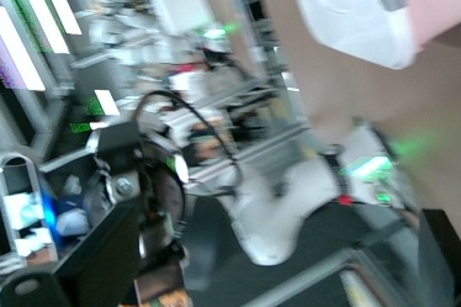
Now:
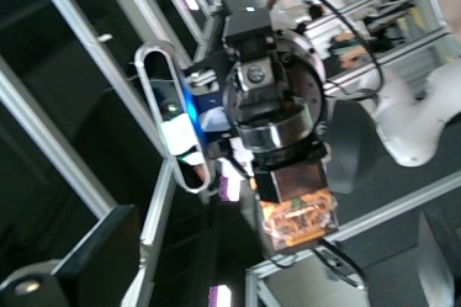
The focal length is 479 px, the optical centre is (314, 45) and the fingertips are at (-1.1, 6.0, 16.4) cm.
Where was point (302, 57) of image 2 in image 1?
[166, 161]
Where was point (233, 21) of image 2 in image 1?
[103, 133]
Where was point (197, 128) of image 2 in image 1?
[54, 232]
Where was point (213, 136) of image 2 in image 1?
[69, 239]
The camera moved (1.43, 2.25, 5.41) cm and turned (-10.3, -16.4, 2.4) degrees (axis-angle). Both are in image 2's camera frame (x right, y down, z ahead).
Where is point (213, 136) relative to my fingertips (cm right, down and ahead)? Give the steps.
Match in image 1: (69, 239)
Lens distortion: too large to triangulate
Depth by eye ≈ 37.4 cm
Right of the camera = (x − centre x) × depth ÷ focal length = (213 − 314) × 37.4 ÷ 479 = -7.9 cm
Down from the camera = (y − centre y) × depth ÷ focal length = (136 − 45) × 37.4 ÷ 479 = 7.1 cm
Offset = (right, down, depth) − fingertips = (-7.9, 7.1, 37.4) − (-1.1, 6.0, 16.4) = (-6.8, 1.1, 21.0) cm
Between the fingers? no
